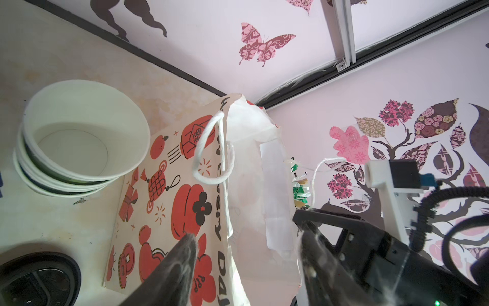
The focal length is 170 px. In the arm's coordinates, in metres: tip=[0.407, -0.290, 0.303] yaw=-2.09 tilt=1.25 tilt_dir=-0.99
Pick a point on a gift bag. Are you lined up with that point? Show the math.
Gift bag: pixel (174, 196)
Going straight down, the gripper lands at: (77, 253)
Gap right in the picture ~ 0.021 m
Gap up in the picture ~ 0.049 m
Picture right, in the arm's axes = (cos(yaw), sin(yaw)) = (cos(-2.09), sin(-2.09)) = (-0.496, -0.868)
Picture up, in the arm's axes = (-sin(yaw), cos(yaw)) = (0.868, -0.496)
Move = gap right * picture right + gap up * picture up = 0.021 * (-0.496, -0.868) + 0.049 * (0.868, -0.496) = (0.032, -0.043) m
Goal = tip + move = (0.407, -0.290) + (0.032, -0.043) = (0.439, -0.333) m
Length of the move = sqrt(0.032**2 + (-0.043)**2) = 0.054 m
Lined up (within 0.02 m)? 0.054 >= 0.02, so no
